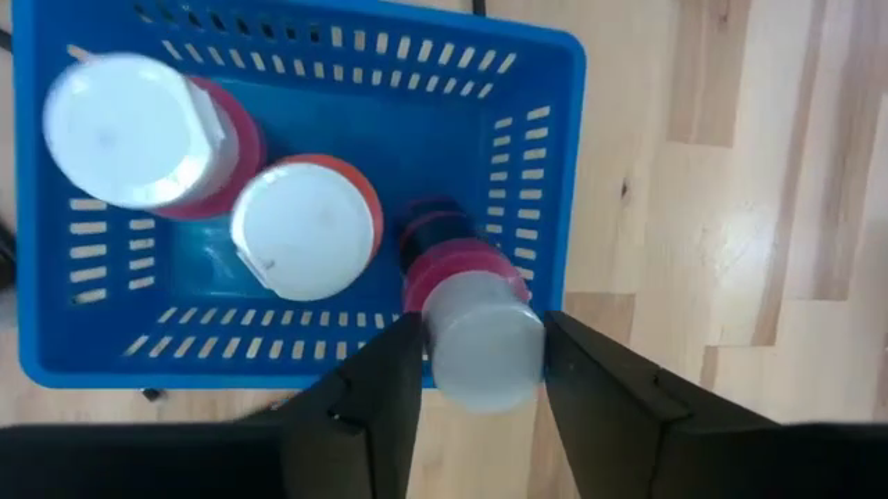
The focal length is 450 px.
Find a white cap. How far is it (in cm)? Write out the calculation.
Position in the image: (140, 133)
Edge pixels: (96, 197), (178, 73)
Span in pixels = √((178 - 96)² + (197 - 73)²) = 149 px
Real span ≈ 2.6 cm
Depth = focal length · real span / span in pixels = 450 · 2.6 / 149 = 7.9 cm
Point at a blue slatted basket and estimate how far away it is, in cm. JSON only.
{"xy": [430, 94], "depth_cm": 18.0}
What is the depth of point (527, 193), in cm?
16.4
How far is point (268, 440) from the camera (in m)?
0.03
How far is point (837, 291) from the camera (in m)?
0.24
